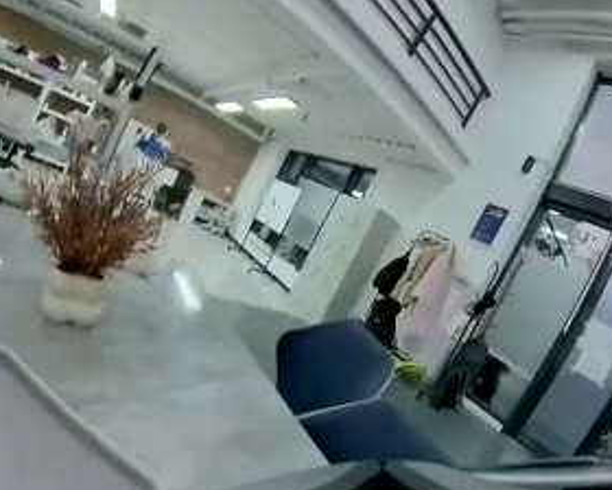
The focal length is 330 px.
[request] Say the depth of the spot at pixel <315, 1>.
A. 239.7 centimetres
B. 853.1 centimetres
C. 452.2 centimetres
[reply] A
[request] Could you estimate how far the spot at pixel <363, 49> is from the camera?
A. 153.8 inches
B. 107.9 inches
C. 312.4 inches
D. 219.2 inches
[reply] B
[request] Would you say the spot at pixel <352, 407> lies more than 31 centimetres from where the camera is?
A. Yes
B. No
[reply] A
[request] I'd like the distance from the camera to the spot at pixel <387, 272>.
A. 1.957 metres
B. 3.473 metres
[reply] B
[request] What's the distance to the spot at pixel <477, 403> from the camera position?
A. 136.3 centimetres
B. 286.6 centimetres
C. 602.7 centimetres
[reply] B
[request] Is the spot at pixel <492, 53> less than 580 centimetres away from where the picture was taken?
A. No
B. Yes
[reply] B
